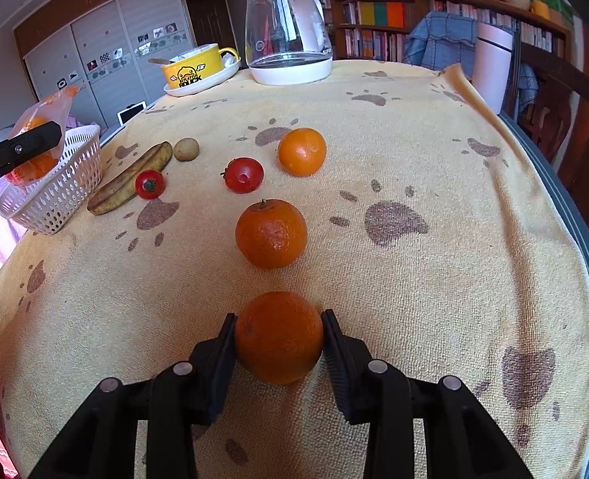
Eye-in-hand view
Operator: Could you estimate how far the spot at pixel (279, 205) is from the camera?
A) 137 millimeters
B) 65 millimeters
Robot: A) 137 millimeters
Operator: distance camera the spot at pixel (271, 221)
A) 204 millimeters
B) 321 millimeters
C) 130 millimeters
Robot: C) 130 millimeters
Operator: Given the spot at pixel (300, 192) and the spot at pixel (211, 64), return the one farther from the camera.
A) the spot at pixel (300, 192)
B) the spot at pixel (211, 64)
Robot: B) the spot at pixel (211, 64)
